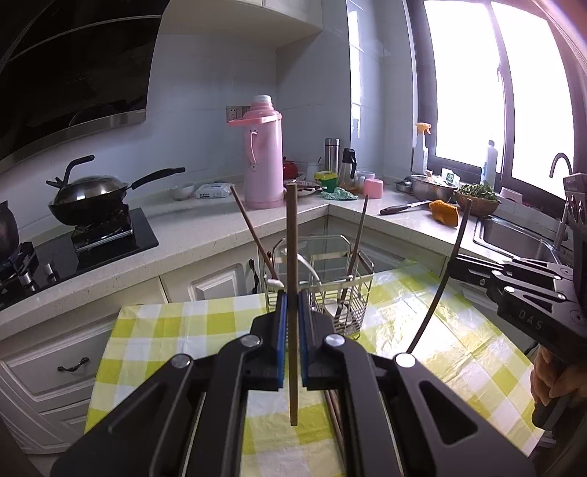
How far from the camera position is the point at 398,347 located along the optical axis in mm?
338

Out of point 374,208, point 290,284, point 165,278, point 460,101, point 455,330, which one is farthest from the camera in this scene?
point 460,101

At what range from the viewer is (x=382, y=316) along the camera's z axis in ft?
1.353

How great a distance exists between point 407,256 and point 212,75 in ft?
3.759

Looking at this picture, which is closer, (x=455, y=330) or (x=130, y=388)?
(x=130, y=388)

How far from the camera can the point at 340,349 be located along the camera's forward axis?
0.232ft

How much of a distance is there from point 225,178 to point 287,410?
1066 mm

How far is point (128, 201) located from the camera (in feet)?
2.629

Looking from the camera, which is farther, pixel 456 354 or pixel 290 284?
pixel 456 354

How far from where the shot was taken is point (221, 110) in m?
0.944

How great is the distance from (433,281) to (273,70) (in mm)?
1300

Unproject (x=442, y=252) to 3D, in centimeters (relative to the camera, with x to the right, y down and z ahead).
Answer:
(40.0, 3.0, 51.0)

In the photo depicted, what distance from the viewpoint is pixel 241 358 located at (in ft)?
0.222

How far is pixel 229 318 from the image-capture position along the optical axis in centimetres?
41.4

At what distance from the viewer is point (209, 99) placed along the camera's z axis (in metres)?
0.879

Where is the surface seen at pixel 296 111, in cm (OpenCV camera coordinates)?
(2.3, -67.5, 103.9)

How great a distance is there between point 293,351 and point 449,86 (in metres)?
1.431
